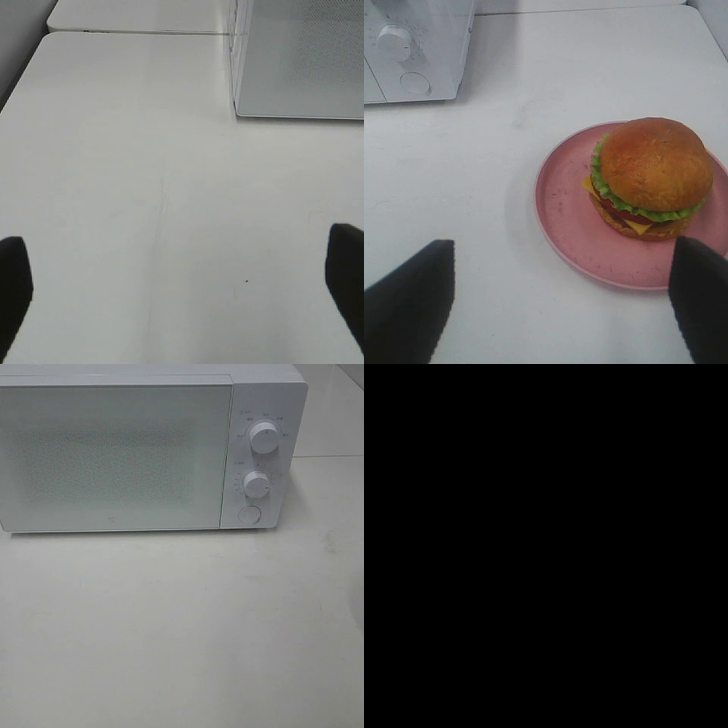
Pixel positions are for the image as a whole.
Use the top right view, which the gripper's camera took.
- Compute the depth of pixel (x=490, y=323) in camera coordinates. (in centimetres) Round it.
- 35 centimetres
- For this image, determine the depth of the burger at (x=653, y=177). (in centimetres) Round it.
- 32 centimetres
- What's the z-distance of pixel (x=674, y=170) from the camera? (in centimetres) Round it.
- 32 centimetres
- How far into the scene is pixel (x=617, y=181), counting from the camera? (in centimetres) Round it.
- 34 centimetres
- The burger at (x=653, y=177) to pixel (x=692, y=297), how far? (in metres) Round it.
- 0.23 metres
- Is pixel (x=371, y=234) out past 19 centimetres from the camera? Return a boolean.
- True
